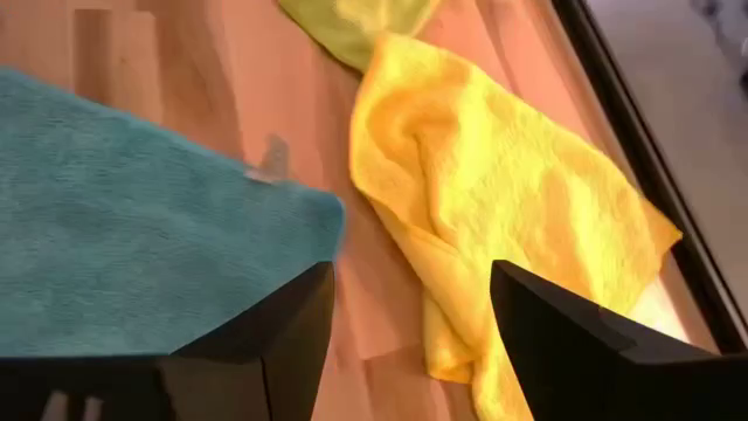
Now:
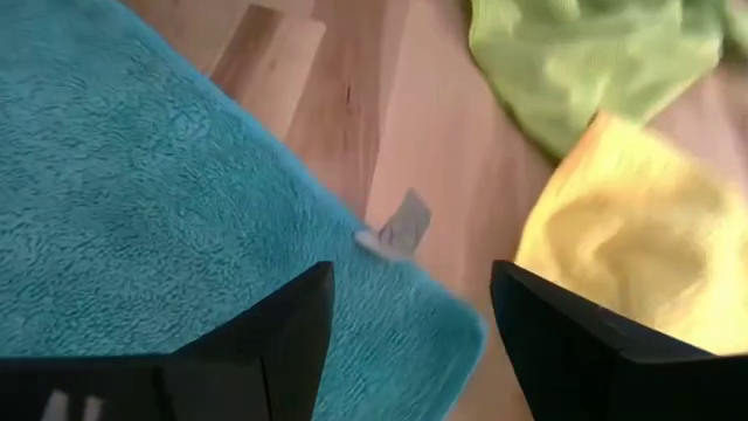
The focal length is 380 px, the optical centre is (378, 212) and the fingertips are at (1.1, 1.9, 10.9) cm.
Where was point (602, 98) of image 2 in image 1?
[387, 18]
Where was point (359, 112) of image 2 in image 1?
[211, 81]
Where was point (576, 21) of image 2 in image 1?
out of view
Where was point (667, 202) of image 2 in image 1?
[436, 86]
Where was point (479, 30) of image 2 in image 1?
out of view
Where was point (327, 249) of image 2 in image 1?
[229, 190]
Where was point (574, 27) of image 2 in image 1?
out of view
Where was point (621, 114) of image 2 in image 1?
[402, 26]
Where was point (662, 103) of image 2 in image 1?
[429, 10]
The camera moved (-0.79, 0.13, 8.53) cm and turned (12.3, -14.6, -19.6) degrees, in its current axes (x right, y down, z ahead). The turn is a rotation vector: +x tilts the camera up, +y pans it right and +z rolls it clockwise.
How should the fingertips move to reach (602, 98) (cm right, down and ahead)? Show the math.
Same point in image 1: (387, 18)
Lens distortion: small
Corrected for the turn = (387, 18) rotated by (-12.3, 14.6, 19.6) degrees = (531, 133)
Disparity in x = 531 - 602 = -71 px
Pixels from centre = 531 - 378 = 153 px
Depth = (focal length * move right - pixels from centre * move ahead) / disparity = (380 * (-0.79) - 153 * 8.53) / (-71) = (-300.2 - 1305.09) / (-71) = -1605.29 / (-71) = 22.6 cm
Right of the camera = (x - centre x) * depth / focal length = (602 - 378) * 22.6 / 380 = 13.3 cm
Down from the camera = (y - centre y) * depth / focal length = (98 - 212) * 22.6 / 380 = -6.8 cm
Offset = (right, down, depth) - fingertips = (13.3, -6.8, 22.6) - (1.1, 1.9, 10.9) = (12.2, -8.7, 11.7) cm
Between the fingers? no
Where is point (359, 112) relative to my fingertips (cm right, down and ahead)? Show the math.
Same point in image 1: (211, 81)
Lens distortion: small
Corrected for the turn = (211, 81) rotated by (-12.3, 14.6, 19.6) degrees = (355, 144)
Disparity in y = 144 - 112 = 32 px
Pixels from centre = 144 - 212 = -68 px
Depth = (focal length * move down - pixels from centre * move ahead) / disparity = (380 * 0.13 - (-68) * 8.53) / 32 = (49.4 - (-580.04)) / 32 = 629.44 / 32 = 19.7 cm
Right of the camera = (x - centre x) * depth / focal length = (359 - 378) * 19.7 / 380 = -1.0 cm
Down from the camera = (y - centre y) * depth / focal length = (112 - 212) * 19.7 / 380 = -5.2 cm
Offset = (right, down, depth) - fingertips = (-1.0, -5.2, 19.7) - (1.1, 1.9, 10.9) = (-2.1, -7.1, 8.8) cm
Between the fingers? no
